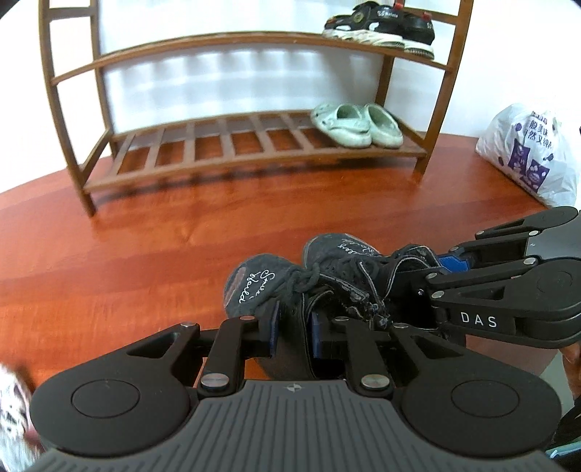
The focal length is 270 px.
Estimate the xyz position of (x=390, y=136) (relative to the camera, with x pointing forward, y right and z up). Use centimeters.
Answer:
(47.8, 18.2, 19.8)

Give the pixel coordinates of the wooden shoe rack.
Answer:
(232, 145)

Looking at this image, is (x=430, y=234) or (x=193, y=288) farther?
(x=430, y=234)

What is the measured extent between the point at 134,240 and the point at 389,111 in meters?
0.648

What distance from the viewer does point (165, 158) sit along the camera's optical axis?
20.11 inches

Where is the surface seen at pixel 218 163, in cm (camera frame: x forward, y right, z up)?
(40.9, -12.4, 11.9)

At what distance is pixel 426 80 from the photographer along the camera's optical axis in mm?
633

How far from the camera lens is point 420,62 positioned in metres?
0.360

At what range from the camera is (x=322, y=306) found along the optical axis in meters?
0.136

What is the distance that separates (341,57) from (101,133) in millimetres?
593

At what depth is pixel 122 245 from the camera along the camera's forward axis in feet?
1.118

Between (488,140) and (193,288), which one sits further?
(488,140)

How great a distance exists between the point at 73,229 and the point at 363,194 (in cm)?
51.9

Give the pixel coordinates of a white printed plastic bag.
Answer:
(530, 152)

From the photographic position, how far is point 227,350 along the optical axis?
0.077 meters

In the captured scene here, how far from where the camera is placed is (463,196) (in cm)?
52.0

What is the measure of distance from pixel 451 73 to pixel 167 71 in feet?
1.883

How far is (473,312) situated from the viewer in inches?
4.26

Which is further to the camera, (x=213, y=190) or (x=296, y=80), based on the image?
(x=296, y=80)
